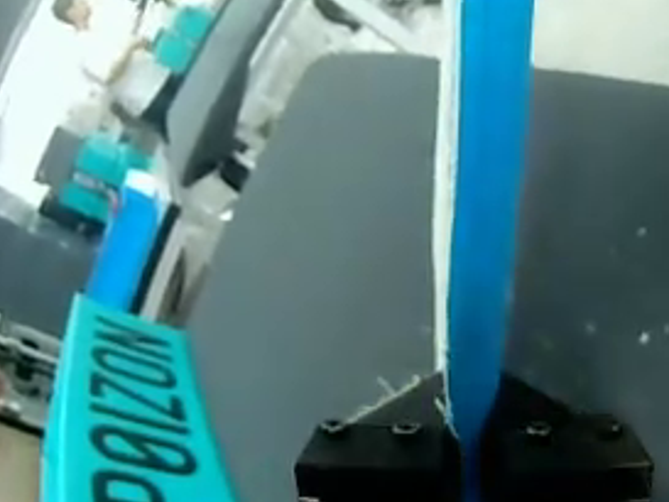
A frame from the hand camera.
Operator: Which is further into the scene, the spot at pixel (x=481, y=216) or the spot at pixel (x=224, y=275)?
Robot: the spot at pixel (x=224, y=275)
Operator: Work out how far the spot at pixel (x=30, y=126) is from the camera's viewpoint. (Unit: inches)
Robot: roughly 156.7 in
Operator: The spot at pixel (x=582, y=47) or the spot at pixel (x=466, y=77), farther from camera?
Robot: the spot at pixel (x=582, y=47)
Operator: What's the distance to the spot at pixel (x=464, y=91) from the camera position? (Unit: inches)
Robot: roughly 2.4 in
Operator: Range to the spot at pixel (x=40, y=277)? (Unit: inches)
Robot: roughly 63.5 in
Operator: what's the real distance the spot at pixel (x=224, y=275) to the spot at pixel (x=481, y=216)
(Unit: inches)
Robot: roughly 22.4 in
